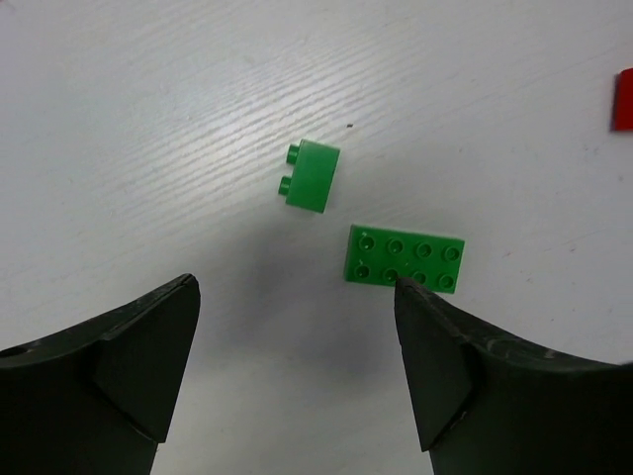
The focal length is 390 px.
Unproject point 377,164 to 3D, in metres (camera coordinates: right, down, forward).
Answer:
(0.038, -0.042, 0.214)

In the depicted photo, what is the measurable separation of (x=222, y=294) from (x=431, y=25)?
185 mm

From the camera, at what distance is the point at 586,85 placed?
0.211 meters

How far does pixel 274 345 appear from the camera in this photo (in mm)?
231

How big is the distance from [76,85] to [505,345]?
0.743ft

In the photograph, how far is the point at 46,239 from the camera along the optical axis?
21.4cm

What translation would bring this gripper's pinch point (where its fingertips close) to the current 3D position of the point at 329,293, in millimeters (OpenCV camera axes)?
(18, 14, 77)

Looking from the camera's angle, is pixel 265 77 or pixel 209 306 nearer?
pixel 265 77

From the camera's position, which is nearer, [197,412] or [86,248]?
[86,248]

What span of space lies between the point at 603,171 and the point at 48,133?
1.012ft

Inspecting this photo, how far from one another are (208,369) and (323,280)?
0.289 feet

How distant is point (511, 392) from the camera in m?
0.062

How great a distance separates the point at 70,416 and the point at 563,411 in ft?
0.265

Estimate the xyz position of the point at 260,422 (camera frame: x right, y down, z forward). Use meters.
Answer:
(-0.030, 0.112, 0.240)

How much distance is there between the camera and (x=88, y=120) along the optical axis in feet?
0.668

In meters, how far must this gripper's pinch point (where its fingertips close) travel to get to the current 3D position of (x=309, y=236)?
0.073

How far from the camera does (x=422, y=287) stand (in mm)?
127

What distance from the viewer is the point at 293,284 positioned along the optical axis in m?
0.225

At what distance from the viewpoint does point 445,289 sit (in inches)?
8.62

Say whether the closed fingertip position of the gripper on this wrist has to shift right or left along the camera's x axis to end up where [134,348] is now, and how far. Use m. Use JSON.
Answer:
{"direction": "left", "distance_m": 0.038}

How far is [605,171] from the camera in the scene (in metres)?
0.221

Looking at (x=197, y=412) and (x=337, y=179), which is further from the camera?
(x=197, y=412)

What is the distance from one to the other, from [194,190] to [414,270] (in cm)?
13.0

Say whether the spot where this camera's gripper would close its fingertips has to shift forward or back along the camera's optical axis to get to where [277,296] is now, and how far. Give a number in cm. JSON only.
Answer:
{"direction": "forward", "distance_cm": 7.6}

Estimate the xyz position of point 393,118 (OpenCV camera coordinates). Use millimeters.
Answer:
(46, -67, 210)
